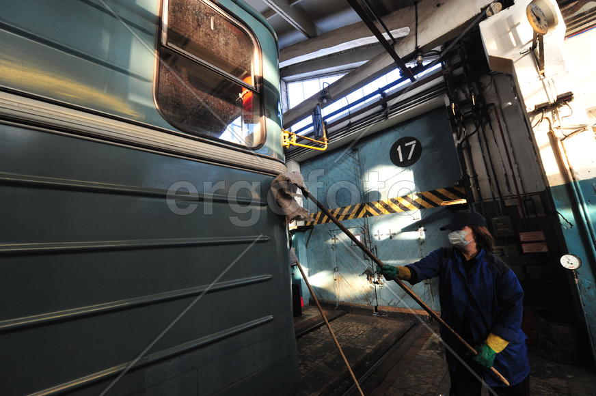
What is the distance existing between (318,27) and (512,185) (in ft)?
16.7

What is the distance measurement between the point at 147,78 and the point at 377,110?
5200 mm

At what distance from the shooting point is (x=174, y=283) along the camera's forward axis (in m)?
1.22

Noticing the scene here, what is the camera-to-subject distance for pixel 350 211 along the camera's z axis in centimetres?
650

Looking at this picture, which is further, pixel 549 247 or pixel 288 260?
pixel 549 247

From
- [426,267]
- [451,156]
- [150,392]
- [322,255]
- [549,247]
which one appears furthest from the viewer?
[322,255]

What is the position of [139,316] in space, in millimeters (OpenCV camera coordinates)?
(-748, 558, 1092)

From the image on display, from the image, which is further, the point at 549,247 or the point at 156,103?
the point at 549,247

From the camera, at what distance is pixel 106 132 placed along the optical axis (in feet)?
3.70

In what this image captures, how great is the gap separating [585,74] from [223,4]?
4.62m

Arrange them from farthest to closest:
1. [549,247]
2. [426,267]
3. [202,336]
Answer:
[549,247] → [426,267] → [202,336]

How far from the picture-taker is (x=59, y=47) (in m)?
1.07

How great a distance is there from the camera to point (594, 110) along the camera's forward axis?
3.05 meters

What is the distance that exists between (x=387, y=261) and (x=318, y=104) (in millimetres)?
4056

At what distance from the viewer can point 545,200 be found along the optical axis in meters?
3.52

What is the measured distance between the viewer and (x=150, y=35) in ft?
4.53

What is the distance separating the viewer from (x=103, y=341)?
1003mm

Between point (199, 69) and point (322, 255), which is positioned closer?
point (199, 69)

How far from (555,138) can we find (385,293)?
416 cm

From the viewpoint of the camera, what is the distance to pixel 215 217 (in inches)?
57.6

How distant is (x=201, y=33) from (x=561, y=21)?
439 cm

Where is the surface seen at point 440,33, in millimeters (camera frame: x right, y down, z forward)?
(2257, -2604, 3674)

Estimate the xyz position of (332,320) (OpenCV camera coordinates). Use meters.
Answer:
(0.78, 2.79, 5.27)
